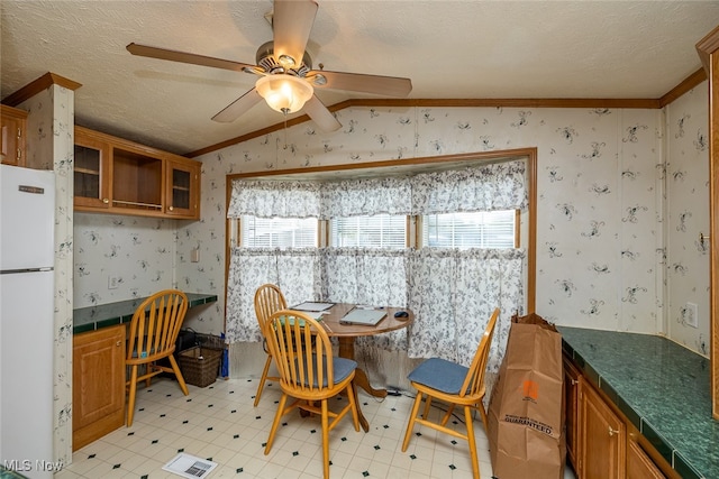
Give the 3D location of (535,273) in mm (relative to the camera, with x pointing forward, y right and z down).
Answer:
(2184, 1236, 237)

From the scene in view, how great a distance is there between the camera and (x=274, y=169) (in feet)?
9.73

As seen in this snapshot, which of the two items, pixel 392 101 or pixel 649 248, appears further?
pixel 392 101

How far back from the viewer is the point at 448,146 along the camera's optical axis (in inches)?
94.8

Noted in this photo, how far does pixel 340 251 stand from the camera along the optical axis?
2965mm

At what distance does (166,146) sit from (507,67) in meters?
3.09

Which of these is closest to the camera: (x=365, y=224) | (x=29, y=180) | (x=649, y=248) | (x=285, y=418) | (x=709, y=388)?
(x=709, y=388)

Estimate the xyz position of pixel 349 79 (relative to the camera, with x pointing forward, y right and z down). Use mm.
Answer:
(1406, -43, -728)

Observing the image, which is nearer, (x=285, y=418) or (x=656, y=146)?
(x=656, y=146)

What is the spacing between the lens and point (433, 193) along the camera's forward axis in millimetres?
2627

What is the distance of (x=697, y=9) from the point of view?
122 cm

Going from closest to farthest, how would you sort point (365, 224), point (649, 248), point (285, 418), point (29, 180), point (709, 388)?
1. point (709, 388)
2. point (29, 180)
3. point (649, 248)
4. point (285, 418)
5. point (365, 224)

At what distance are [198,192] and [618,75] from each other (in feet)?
11.5

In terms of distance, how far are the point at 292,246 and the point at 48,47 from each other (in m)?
2.07

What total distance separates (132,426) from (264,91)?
2.57 m

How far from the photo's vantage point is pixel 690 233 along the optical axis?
1.69 m

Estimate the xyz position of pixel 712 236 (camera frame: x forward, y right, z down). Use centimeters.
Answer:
(104, 118, -1)

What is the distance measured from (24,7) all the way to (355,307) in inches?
100

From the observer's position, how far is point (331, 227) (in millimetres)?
3078

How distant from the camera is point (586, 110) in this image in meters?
2.09

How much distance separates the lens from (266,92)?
1.30 m

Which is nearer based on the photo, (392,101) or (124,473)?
(124,473)

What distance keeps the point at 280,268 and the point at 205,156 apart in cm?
145
